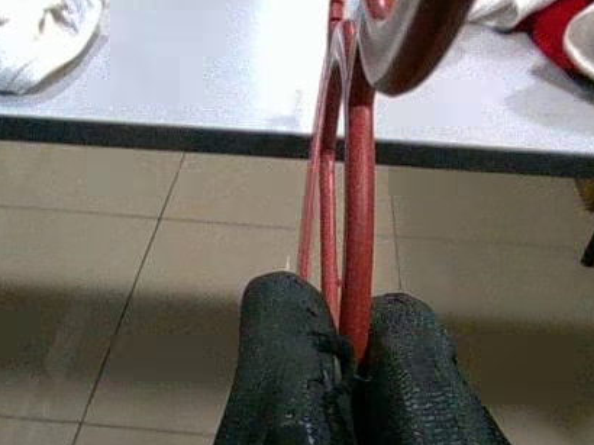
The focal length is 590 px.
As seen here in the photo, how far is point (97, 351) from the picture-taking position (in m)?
1.062

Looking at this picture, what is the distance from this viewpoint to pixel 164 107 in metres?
0.329

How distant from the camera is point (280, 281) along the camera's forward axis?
0.089 m

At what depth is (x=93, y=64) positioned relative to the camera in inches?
14.40

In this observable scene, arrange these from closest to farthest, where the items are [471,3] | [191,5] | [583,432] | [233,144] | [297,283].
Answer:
[471,3], [297,283], [233,144], [191,5], [583,432]

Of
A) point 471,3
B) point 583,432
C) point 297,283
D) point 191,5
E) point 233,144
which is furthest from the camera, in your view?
point 583,432

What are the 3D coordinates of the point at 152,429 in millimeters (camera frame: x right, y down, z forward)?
(-239, 343, 940)

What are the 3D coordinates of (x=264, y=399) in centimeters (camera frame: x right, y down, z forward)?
(-0.4, 2.0, 6.3)

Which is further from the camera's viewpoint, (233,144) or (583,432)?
(583,432)

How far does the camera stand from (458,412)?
0.063 metres

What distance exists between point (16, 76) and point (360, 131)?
28.7 centimetres

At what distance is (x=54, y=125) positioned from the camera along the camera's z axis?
31.1 cm

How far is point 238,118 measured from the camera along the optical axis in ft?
1.067

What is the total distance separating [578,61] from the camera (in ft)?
1.117

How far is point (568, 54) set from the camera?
1.128ft

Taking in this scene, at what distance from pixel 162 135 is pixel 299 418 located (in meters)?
0.273

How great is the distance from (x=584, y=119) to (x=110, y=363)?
3.029ft

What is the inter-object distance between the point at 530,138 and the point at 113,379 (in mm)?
889

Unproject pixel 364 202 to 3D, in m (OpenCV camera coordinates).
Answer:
(0.010, -0.003, 0.086)

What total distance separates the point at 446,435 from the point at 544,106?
33.0 cm

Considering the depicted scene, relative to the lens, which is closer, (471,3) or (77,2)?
(471,3)

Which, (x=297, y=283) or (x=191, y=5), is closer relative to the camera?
(x=297, y=283)

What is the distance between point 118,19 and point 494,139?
28.0 centimetres
